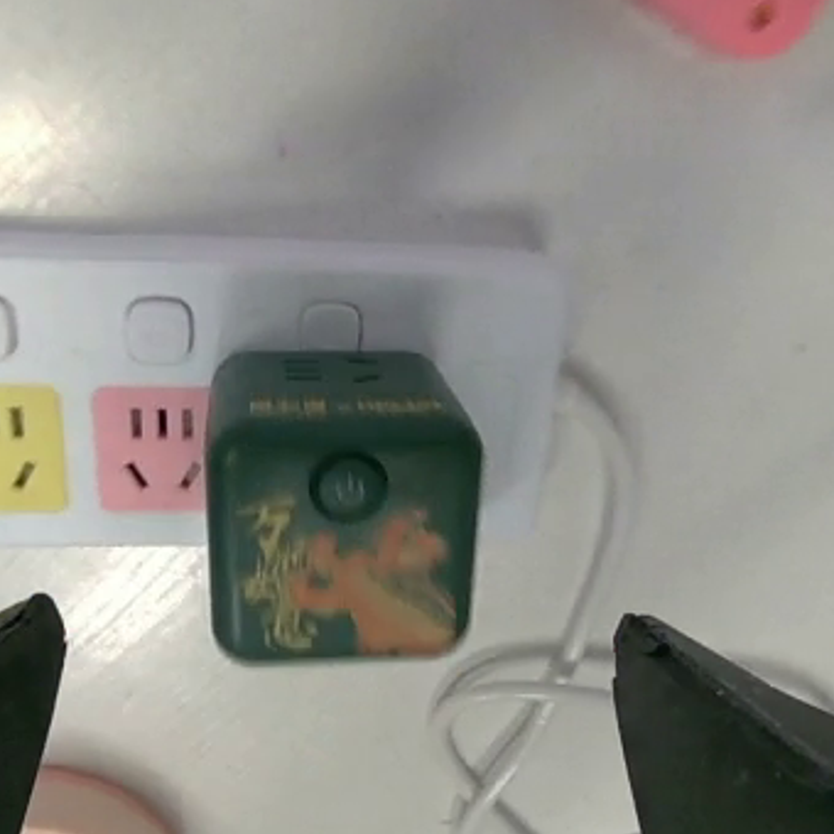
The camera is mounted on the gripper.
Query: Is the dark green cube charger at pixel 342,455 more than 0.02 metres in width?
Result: Yes
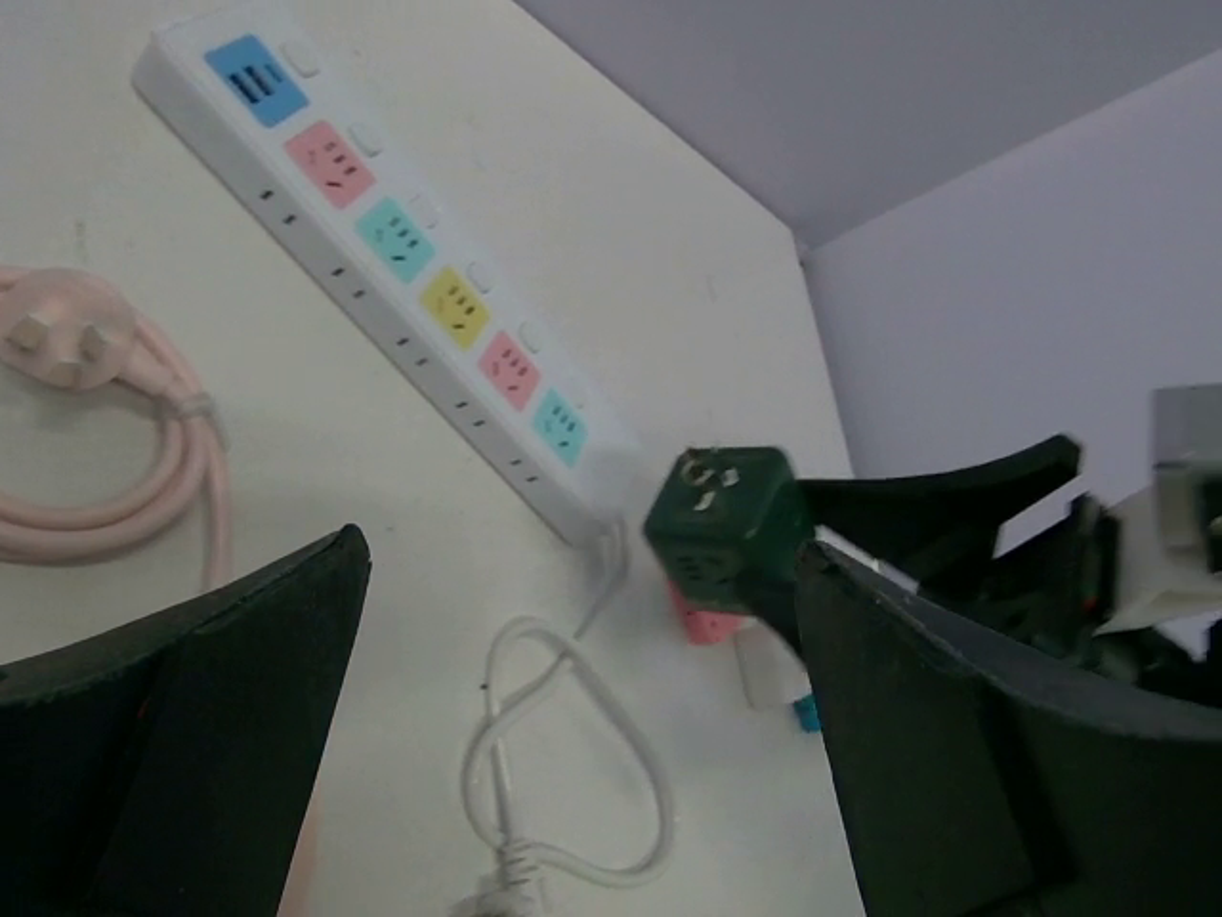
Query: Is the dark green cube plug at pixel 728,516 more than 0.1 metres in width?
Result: No
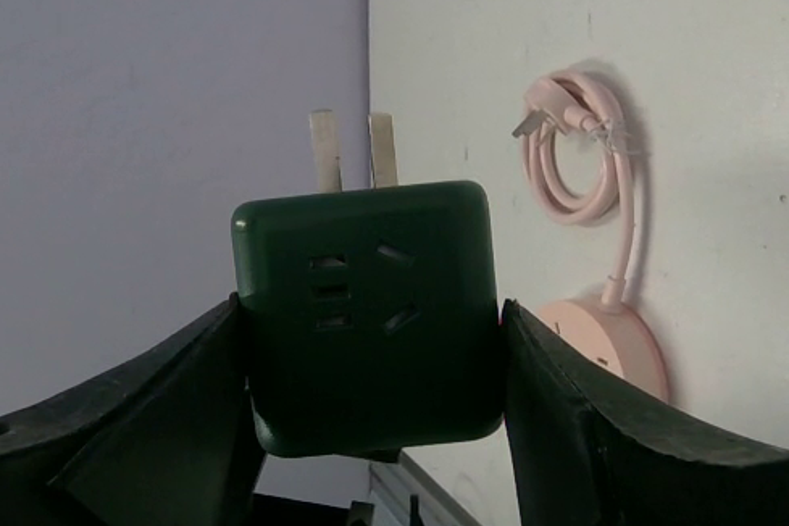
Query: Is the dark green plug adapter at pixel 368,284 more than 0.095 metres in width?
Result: No
